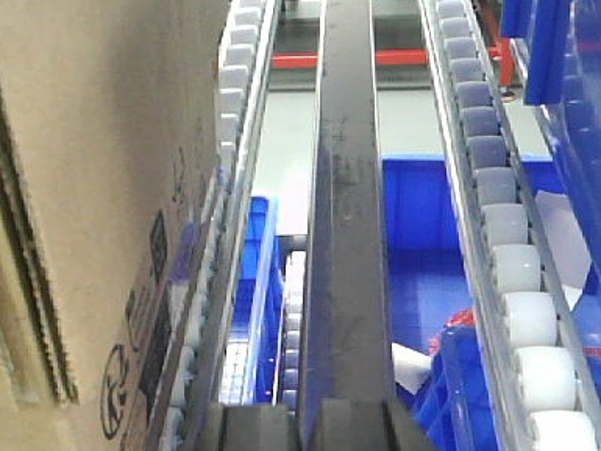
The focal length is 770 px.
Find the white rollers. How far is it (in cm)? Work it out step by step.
Location: (529, 365)
Endpoints: (519, 380), (575, 376)
Size in the image = sqrt((575 - 519)**2 + (380 - 376)**2) = 56 px
Real size ~ 2.3 cm
Distance from the camera = focal length * real size / size in the image = 770 * 2.3 / 56 = 31.6 cm
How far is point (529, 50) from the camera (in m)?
0.48
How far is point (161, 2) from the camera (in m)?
0.29
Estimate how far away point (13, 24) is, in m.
0.16
